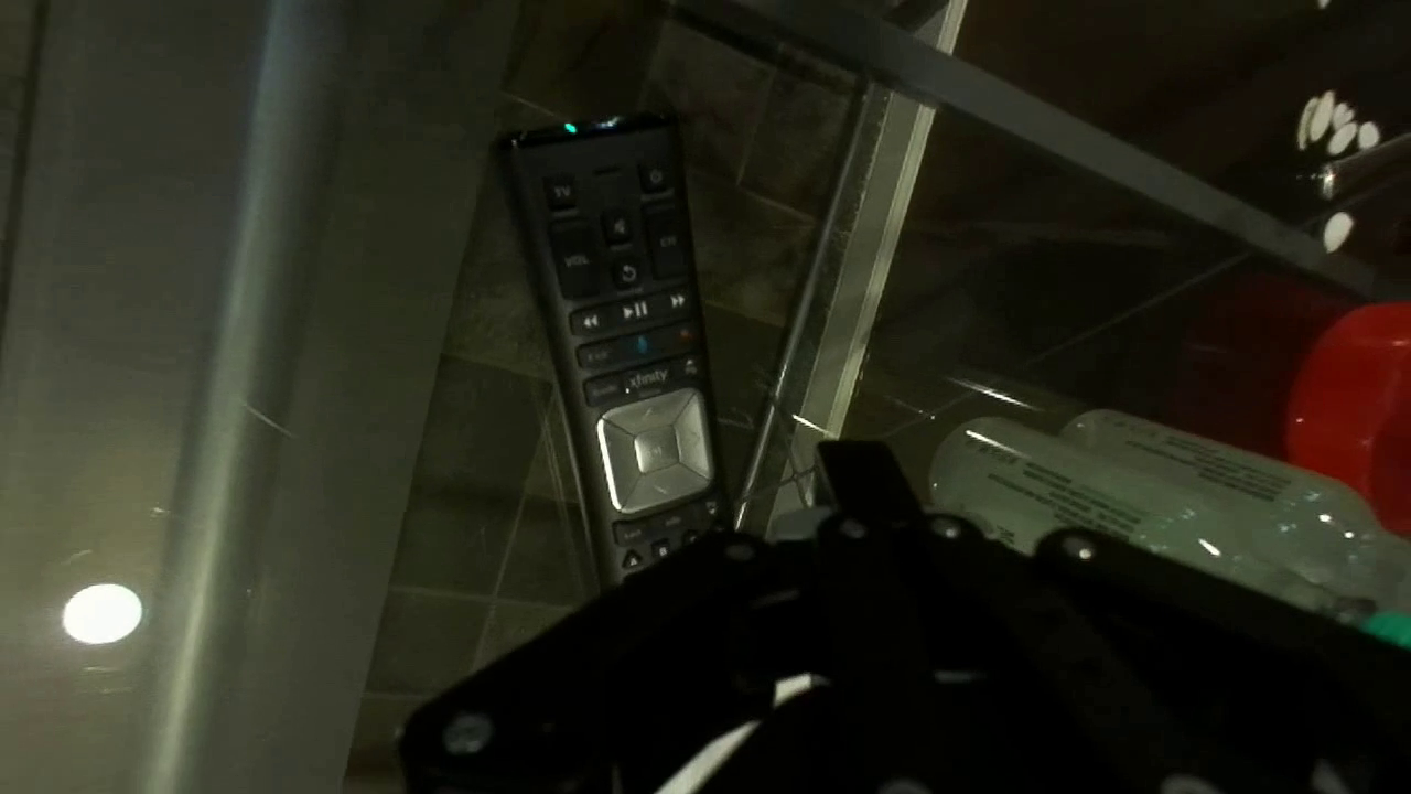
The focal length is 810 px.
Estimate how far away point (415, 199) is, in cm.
22.8
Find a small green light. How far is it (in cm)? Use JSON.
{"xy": [569, 127], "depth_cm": 21.2}
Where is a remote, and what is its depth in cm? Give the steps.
Location: (634, 297)
Opposite edges: (552, 361), (703, 335)
Span in the image = √((703 − 552)² + (361 − 335)²) = 153 px
Real span ≈ 4.4 cm
Distance from the camera = focal length × real span / span in the image = 810 × 4.4 / 153 = 23.3 cm
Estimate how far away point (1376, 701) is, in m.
0.090
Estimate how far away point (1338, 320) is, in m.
0.427
